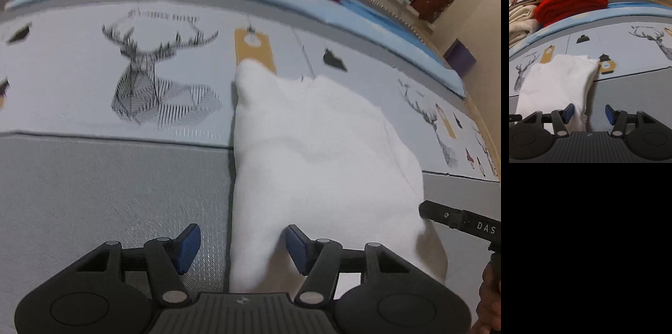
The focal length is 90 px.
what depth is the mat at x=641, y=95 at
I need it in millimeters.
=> 193 mm.
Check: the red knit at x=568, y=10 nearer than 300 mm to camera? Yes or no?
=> No.
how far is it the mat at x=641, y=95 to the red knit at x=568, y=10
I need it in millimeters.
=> 731 mm.
